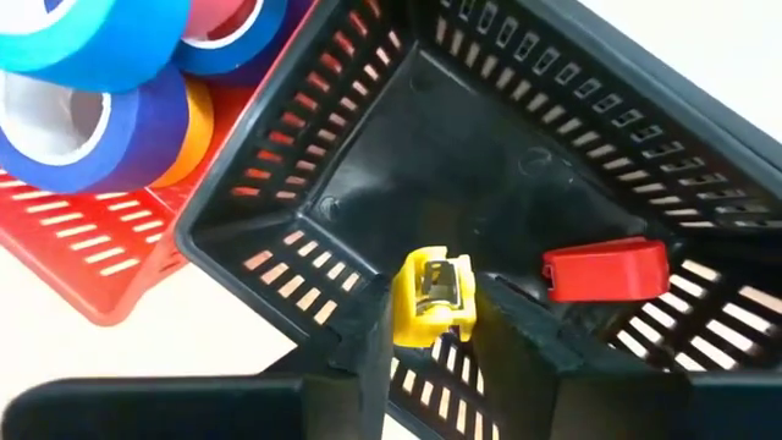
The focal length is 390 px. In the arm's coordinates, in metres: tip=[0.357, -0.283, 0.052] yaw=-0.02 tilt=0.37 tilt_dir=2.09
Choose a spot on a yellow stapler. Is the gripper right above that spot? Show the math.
Yellow stapler: pixel (433, 293)
Spot straight below the gripper: (436, 286)
Offset right in the picture ≈ 0.000 m
Offset up in the picture ≈ 0.001 m
Picture right, in the arm's axes = (cos(yaw), sin(yaw)) = (cos(-0.02), sin(-0.02)) = (1.000, -0.020)
Picture up, in the arm's axes = (-sin(yaw), cos(yaw)) = (0.020, 1.000)
Move = offset right × picture right + offset up × picture up = 0.000 × (1.000, -0.020) + 0.001 × (0.020, 1.000) = (0.000, 0.001) m
New position = tip + move = (0.357, -0.283) + (0.000, 0.001) = (0.357, -0.282) m
Length of the move = √(0.000² + 0.001²) = 0.001 m
Lined up (within 0.02 m)? 0.001 < 0.02, so yes
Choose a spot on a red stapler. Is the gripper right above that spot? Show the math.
Red stapler: pixel (606, 271)
Spot straight below the gripper: (436, 286)
Offset right in the picture ≈ 0.054 m
Offset up in the picture ≈ 0.000 m
Picture right, in the arm's axes = (cos(yaw), sin(yaw)) = (cos(-0.02), sin(-0.02)) = (1.000, -0.020)
Picture up, in the arm's axes = (-sin(yaw), cos(yaw)) = (0.020, 1.000)
Move = offset right × picture right + offset up × picture up = 0.054 × (1.000, -0.020) + 0.000 × (0.020, 1.000) = (0.054, -0.001) m
New position = tip + move = (0.357, -0.283) + (0.054, -0.001) = (0.411, -0.284) m
Length of the move = √(0.054² + (-0.001)²) = 0.054 m
Lined up (within 0.02 m)? 0.054 ≥ 0.02, so no
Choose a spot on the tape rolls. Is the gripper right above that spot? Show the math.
Tape rolls: pixel (93, 73)
Spot straight below the gripper: (436, 286)
Offset right in the picture ≈ -0.093 m
Offset up in the picture ≈ 0.058 m
Picture right, in the arm's axes = (cos(yaw), sin(yaw)) = (cos(-0.02), sin(-0.02)) = (1.000, -0.020)
Picture up, in the arm's axes = (-sin(yaw), cos(yaw)) = (0.020, 1.000)
Move = offset right × picture right + offset up × picture up = -0.093 × (1.000, -0.020) + 0.058 × (0.020, 1.000) = (-0.092, 0.060) m
New position = tip + move = (0.357, -0.283) + (-0.092, 0.060) = (0.265, -0.223) m
Length of the move = √((-0.092)² + 0.060²) = 0.110 m
Lined up (within 0.02 m)? 0.110 ≥ 0.02, so no
